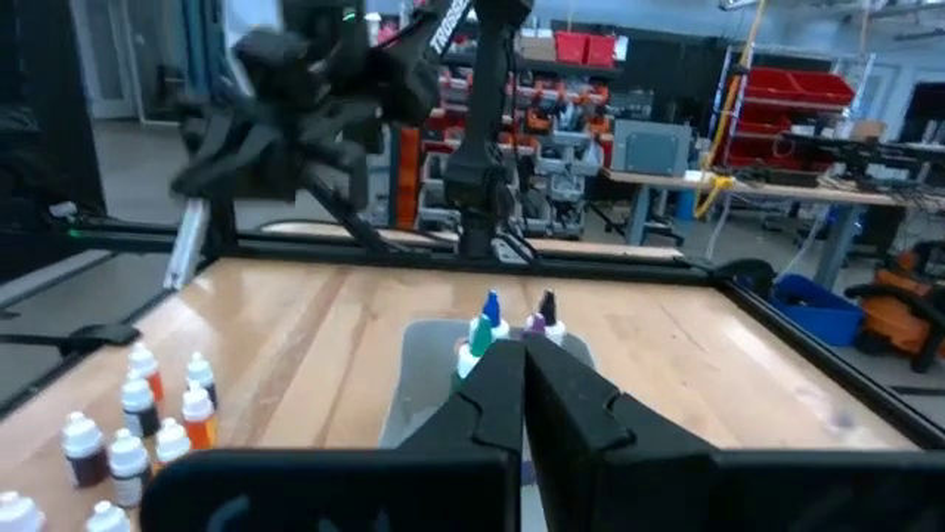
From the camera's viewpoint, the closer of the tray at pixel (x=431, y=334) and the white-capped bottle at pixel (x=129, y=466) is the white-capped bottle.
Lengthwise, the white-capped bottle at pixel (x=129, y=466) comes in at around 4.7cm.
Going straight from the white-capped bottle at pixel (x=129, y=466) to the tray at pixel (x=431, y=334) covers 20.2cm.
